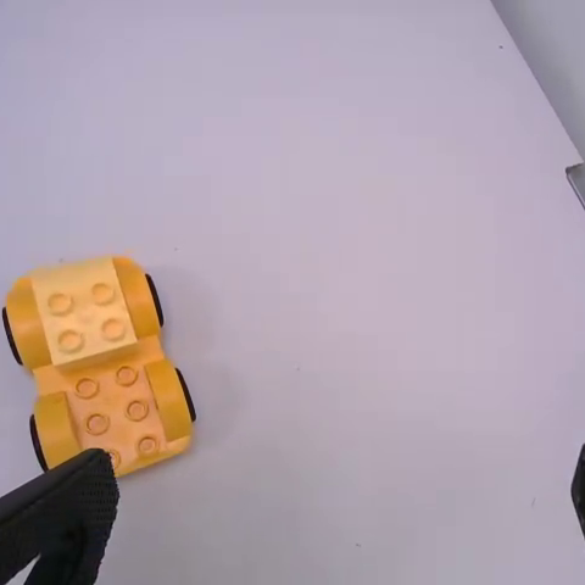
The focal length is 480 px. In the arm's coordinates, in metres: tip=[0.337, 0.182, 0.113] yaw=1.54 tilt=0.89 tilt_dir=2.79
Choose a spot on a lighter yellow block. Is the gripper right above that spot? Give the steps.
Lighter yellow block: pixel (84, 311)
Where the gripper would land: (231, 483)
Error right in the picture ≈ -0.069 m
Error up in the picture ≈ 0.064 m
Picture right, in the arm's axes = (cos(yaw), sin(yaw)) = (cos(1.54), sin(1.54)) = (0.031, 1.000)
Picture up, in the arm's axes = (-sin(yaw), cos(yaw)) = (-1.000, 0.031)
Move = error right * picture right + error up * picture up = -0.069 * (0.031, 1.000) + 0.064 * (-1.000, 0.031) = (-0.066, -0.067) m
Goal = tip + move = (0.337, 0.182) + (-0.066, -0.067) = (0.271, 0.115) m
Distance to move = sqrt((-0.066)^2 + (-0.067)^2) = 0.094 m
Lined up (within 0.02 m)? 0.094 >= 0.02, so no
